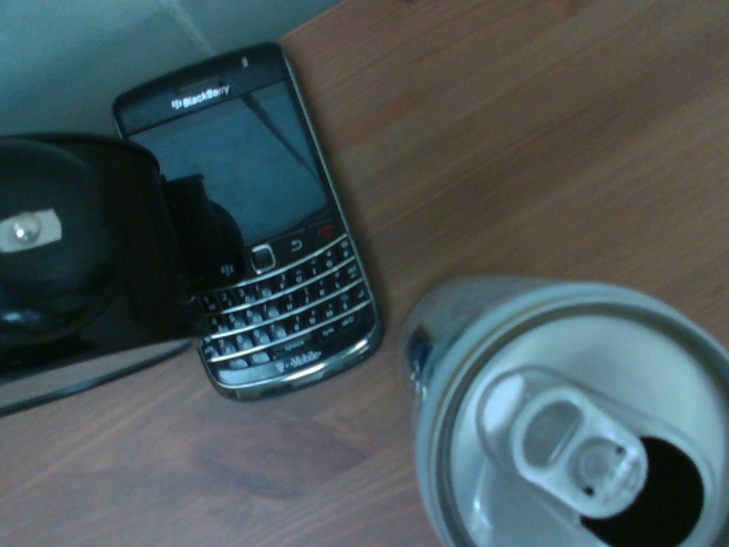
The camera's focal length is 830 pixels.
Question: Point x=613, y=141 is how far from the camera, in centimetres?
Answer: 29.7 centimetres

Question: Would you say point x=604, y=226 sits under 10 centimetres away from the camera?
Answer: no

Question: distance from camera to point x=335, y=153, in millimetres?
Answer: 297 millimetres

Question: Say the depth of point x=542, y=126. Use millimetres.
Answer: 297 millimetres

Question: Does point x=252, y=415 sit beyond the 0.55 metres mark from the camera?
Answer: no

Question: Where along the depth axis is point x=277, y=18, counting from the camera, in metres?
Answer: 0.335 metres

